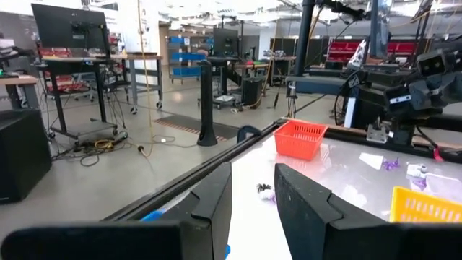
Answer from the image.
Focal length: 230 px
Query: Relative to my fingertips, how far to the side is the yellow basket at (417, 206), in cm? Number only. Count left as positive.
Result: -27.4
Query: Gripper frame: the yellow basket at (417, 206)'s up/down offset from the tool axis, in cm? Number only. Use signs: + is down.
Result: +17.4
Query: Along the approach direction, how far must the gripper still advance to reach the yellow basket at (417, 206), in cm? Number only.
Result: 20.1
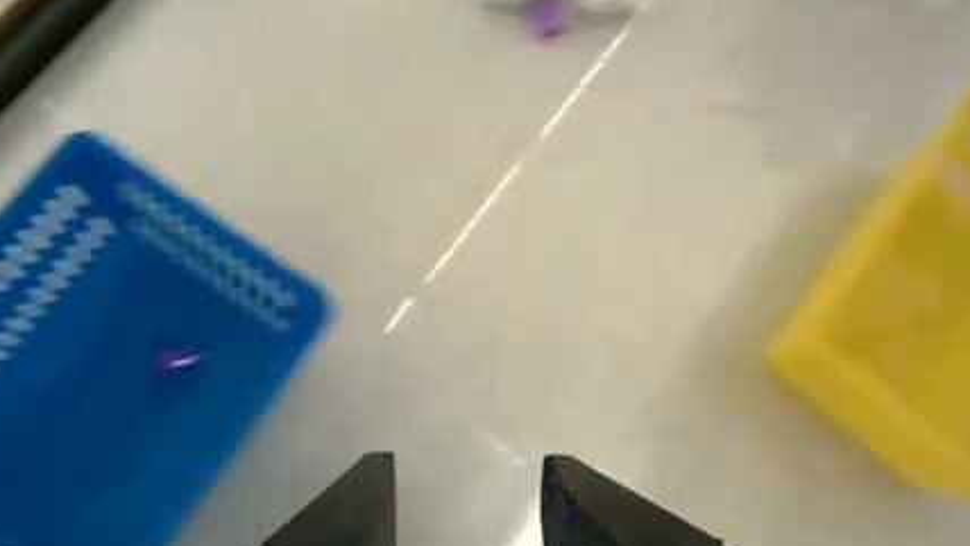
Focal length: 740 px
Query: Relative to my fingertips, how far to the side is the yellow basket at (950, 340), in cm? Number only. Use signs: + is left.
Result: -23.5
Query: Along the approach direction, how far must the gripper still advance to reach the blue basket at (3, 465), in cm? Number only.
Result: 15.3
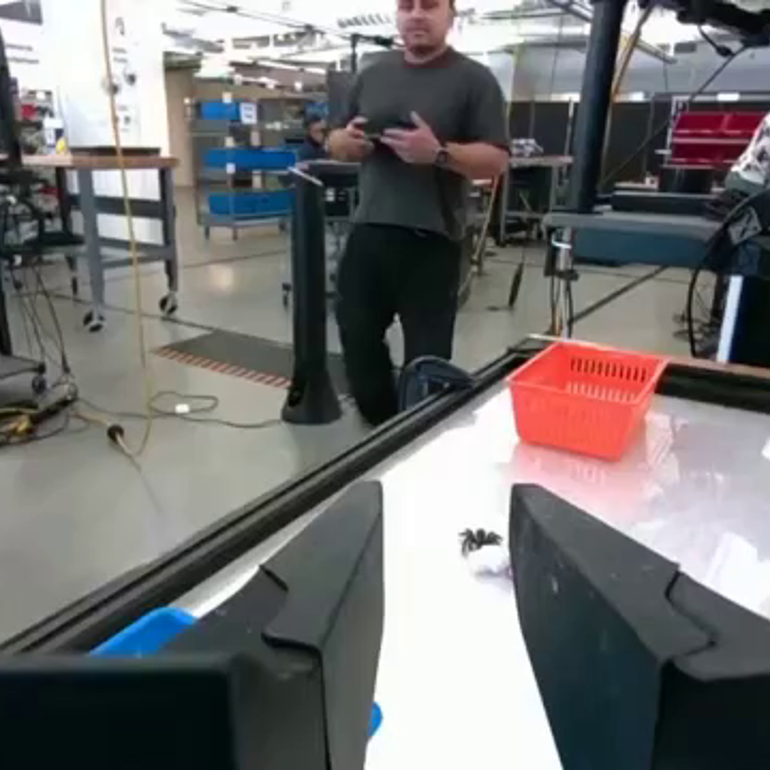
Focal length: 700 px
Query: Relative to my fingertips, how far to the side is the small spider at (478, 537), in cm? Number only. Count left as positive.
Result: -4.7
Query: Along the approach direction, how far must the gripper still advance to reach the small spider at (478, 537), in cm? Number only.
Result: 29.1
